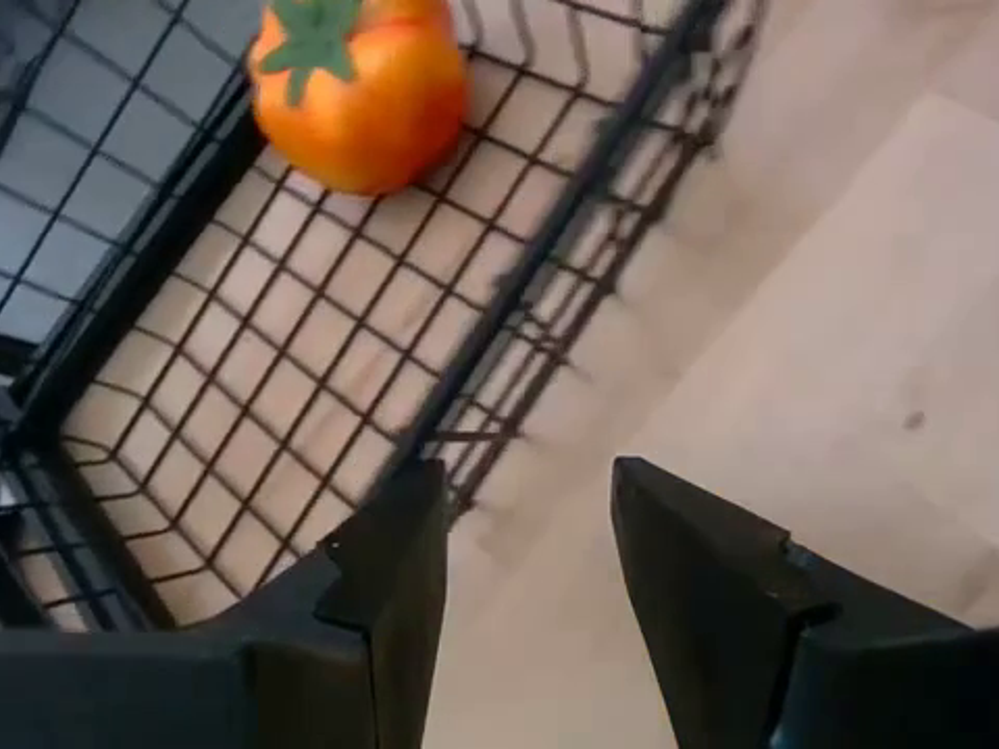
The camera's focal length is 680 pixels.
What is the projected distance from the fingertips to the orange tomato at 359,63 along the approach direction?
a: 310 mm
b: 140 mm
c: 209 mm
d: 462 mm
b
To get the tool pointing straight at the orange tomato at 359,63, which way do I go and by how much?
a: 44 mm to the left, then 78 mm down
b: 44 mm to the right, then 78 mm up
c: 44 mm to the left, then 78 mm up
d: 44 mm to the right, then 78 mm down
c
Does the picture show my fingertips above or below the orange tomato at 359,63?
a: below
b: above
a
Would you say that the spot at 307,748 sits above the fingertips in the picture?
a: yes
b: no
b
